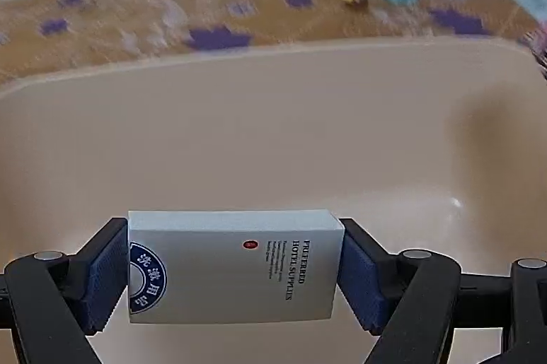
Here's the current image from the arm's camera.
In comparison with the beige plastic basin @ (433, 143), is the small white box @ (197, 267) positioned left or right in the photo?
left
Does the beige plastic basin @ (433, 143) have to move farther from or closer to the camera to get to the small white box @ (197, 267)?
closer
If the robot picked up the small white box @ (197, 267), which way would it have to carry it in the image to reach the beige plastic basin @ (433, 143), down or up?
up
